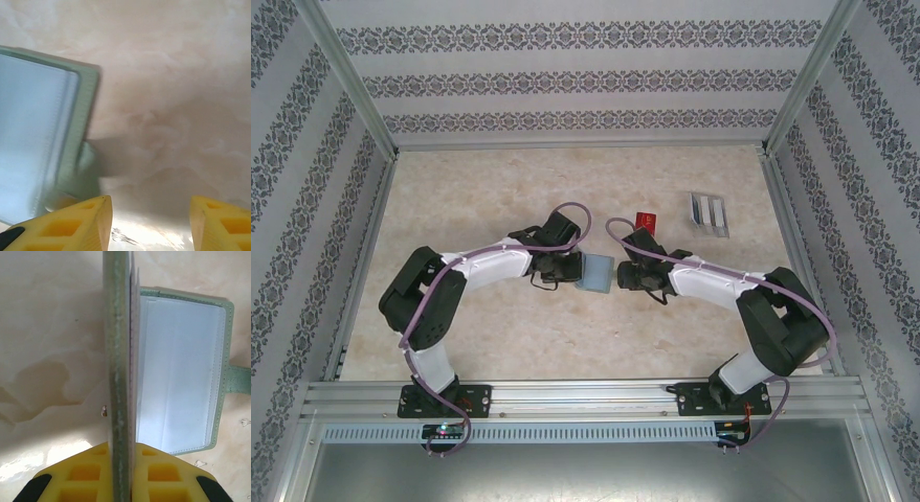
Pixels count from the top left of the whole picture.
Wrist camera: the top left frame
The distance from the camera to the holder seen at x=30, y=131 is 12.2 cm.
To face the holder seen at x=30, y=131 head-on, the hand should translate 7.2 cm to the left and 1.7 cm up.
